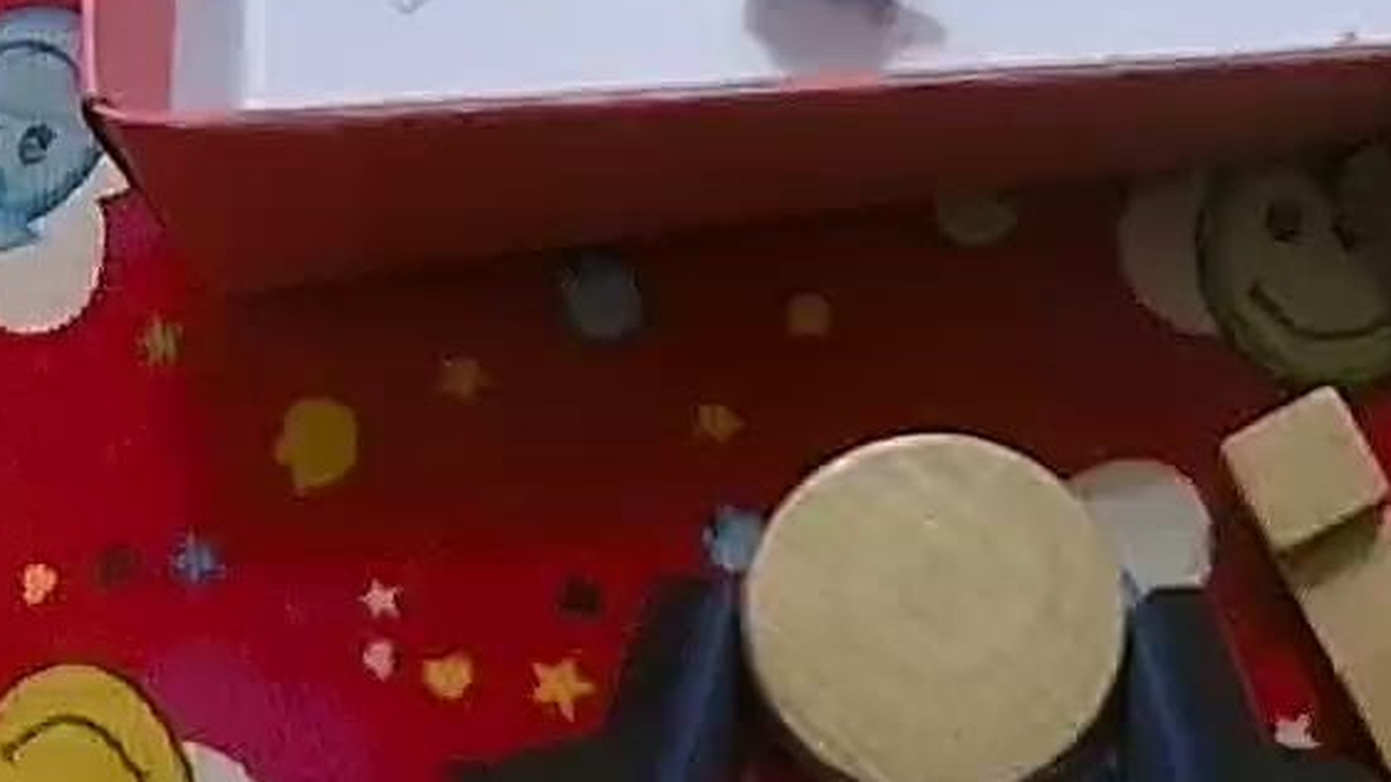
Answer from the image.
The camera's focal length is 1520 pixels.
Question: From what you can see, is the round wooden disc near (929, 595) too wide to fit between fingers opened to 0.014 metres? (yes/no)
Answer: yes

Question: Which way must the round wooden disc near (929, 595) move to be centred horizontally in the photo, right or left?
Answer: left

